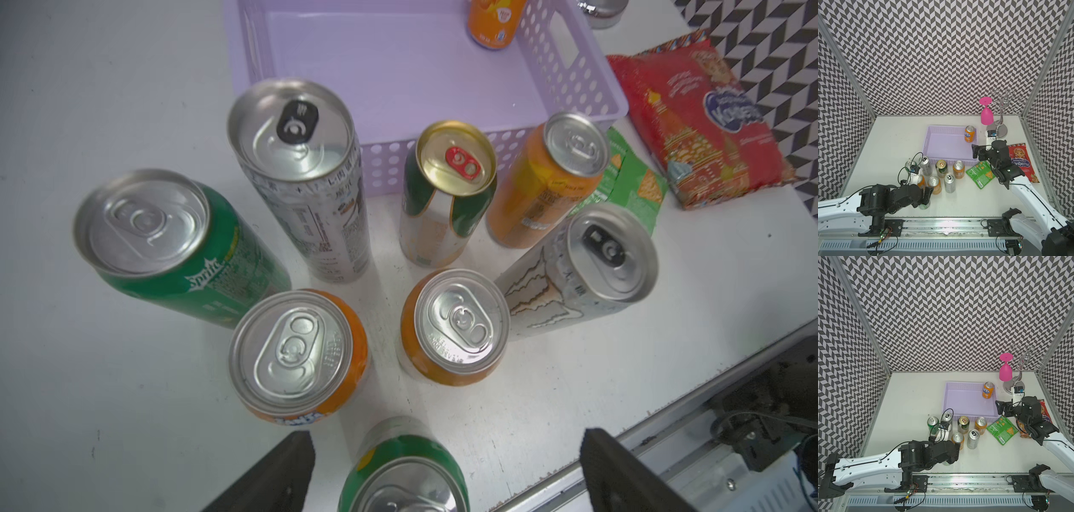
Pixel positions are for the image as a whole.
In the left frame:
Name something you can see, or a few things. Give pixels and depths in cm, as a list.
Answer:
- green Sprite can (145,235): 13.5 cm

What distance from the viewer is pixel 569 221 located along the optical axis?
0.154 meters

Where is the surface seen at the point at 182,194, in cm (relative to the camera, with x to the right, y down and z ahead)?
(-12.7, -3.8, 14.5)

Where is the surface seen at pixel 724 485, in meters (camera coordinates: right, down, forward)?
(0.284, 0.192, 0.278)

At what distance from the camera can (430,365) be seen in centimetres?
15.5

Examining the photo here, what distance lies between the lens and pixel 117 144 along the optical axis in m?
0.257

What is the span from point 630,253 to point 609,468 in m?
0.116

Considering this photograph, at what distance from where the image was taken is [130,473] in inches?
7.77

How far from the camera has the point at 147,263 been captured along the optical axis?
0.435 feet

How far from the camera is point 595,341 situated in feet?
0.976

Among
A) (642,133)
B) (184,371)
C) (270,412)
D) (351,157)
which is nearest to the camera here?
(270,412)

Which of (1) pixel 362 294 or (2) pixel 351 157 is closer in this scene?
(2) pixel 351 157

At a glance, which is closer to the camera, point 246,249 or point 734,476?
point 246,249

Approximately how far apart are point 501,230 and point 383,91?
0.207m

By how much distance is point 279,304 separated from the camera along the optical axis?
0.459ft

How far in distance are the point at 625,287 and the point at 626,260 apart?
1.4 centimetres

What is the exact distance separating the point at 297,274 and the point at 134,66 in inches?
10.02

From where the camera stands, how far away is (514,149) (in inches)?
11.09
